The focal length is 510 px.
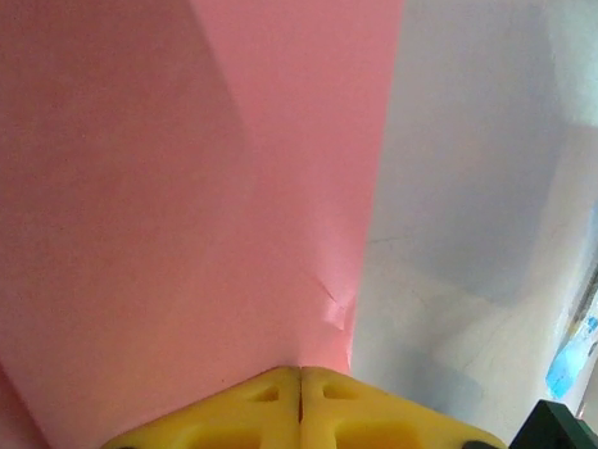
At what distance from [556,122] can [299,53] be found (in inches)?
5.38

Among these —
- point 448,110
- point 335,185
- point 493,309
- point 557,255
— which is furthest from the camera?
point 557,255

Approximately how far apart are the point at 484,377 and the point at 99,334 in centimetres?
18.6

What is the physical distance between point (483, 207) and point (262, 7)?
0.102 metres

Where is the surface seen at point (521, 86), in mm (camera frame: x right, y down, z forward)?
(61, -38, 136)

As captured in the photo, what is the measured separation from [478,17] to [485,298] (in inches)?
3.94

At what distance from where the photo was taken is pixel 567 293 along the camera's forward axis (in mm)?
299

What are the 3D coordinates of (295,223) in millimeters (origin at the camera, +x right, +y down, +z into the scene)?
(-1, 0, 81)

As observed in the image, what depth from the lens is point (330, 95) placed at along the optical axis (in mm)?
77

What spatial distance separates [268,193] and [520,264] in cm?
15.1

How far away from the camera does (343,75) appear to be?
0.255ft

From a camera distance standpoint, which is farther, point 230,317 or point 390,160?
point 390,160

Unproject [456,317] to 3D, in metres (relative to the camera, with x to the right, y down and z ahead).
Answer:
(0.048, 0.028, 0.156)

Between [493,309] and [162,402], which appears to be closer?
[162,402]

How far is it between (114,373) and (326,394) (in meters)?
0.034

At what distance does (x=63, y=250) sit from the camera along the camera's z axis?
53 millimetres

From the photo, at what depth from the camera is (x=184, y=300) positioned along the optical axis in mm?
68

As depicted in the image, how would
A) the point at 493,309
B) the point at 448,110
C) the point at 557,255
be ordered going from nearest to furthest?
the point at 448,110, the point at 493,309, the point at 557,255

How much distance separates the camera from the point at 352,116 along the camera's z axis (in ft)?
0.272

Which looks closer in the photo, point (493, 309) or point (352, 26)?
point (352, 26)

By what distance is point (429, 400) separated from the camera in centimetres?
16.3

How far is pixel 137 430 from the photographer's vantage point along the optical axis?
6.9 cm

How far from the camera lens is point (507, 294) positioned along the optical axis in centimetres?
19.3
